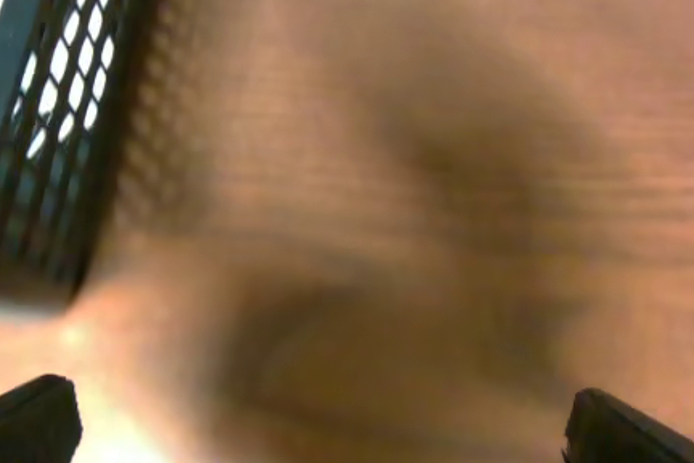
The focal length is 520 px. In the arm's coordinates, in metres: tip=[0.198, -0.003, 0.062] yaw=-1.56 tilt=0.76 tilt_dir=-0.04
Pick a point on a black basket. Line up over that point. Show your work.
Black basket: at (50, 137)
Going straight down, the gripper lands at: (307, 417)
Offset right in the image ≈ -0.070 m
Offset up in the image ≈ 0.070 m
Image right, in the arm's axes = (cos(yaw), sin(yaw)) = (cos(-1.56), sin(-1.56)) = (0.011, -1.000)
Image up, in the arm's axes = (-sin(yaw), cos(yaw)) = (1.000, 0.011)
Move = offset right × image right + offset up × image up = -0.070 × (0.011, -1.000) + 0.070 × (1.000, 0.011) = (0.069, 0.071) m
New position = tip + move = (0.198, -0.003) + (0.069, 0.071) = (0.267, 0.068) m
Distance to move = √(0.069² + 0.071²) = 0.099 m
Lined up before moving (within 0.02 m)? 0.099 ≥ 0.02, so no
